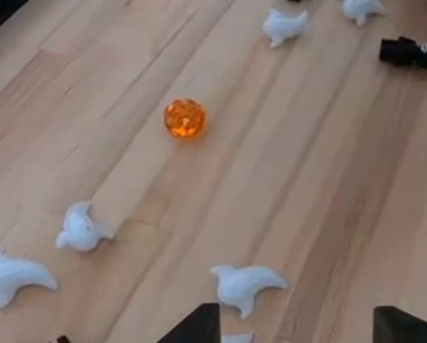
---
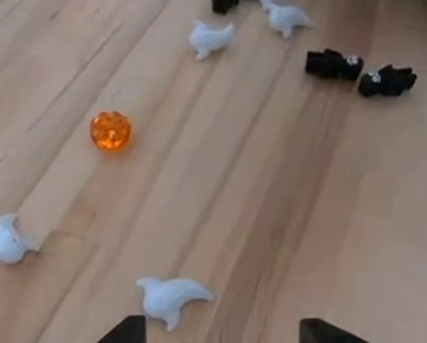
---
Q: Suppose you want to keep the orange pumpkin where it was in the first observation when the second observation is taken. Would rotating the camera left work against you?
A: no
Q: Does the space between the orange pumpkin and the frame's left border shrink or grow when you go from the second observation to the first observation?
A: grow
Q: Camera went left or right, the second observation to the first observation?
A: left
